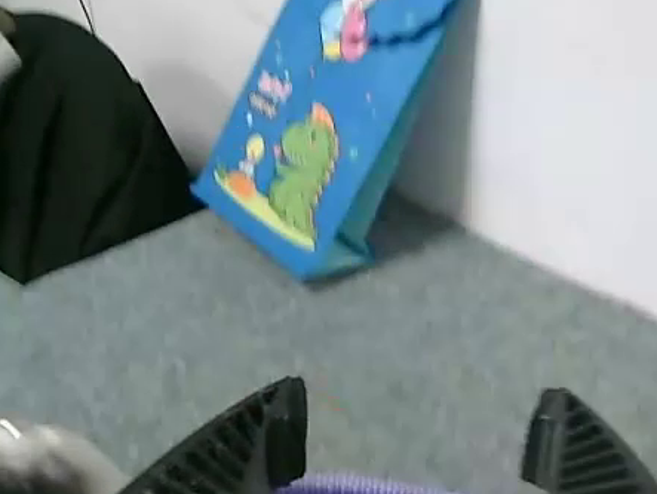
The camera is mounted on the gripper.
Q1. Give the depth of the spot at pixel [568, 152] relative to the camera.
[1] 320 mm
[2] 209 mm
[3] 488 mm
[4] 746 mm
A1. 3

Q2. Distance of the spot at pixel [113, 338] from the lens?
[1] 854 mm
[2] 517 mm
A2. 2

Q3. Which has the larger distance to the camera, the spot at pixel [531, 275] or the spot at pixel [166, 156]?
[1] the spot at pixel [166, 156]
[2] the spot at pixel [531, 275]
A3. 1

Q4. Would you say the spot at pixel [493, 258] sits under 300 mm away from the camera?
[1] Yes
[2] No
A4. 2

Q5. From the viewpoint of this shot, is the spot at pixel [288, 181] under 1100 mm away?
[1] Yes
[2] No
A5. 1

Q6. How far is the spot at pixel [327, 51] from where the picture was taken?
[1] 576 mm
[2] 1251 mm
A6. 1

